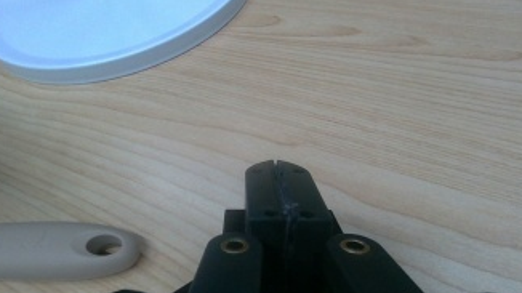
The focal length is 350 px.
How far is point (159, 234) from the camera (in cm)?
14.6
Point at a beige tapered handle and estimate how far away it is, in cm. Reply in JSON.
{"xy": [60, 252], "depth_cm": 13.3}
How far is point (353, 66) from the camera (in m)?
0.188
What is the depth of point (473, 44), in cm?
18.5
